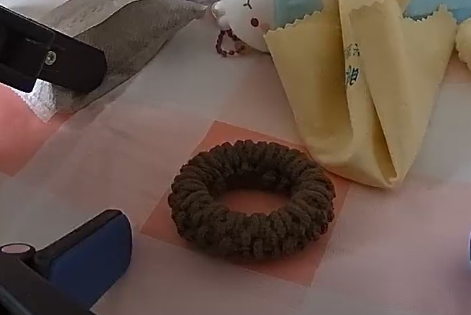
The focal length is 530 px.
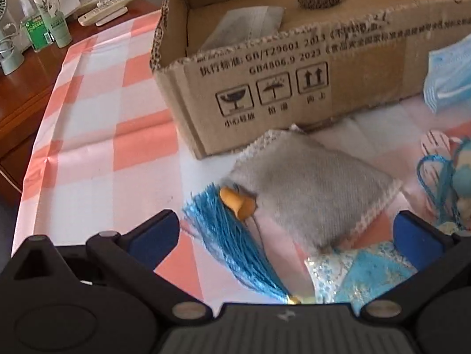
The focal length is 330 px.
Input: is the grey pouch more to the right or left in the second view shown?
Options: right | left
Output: right
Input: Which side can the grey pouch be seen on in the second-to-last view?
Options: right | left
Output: left
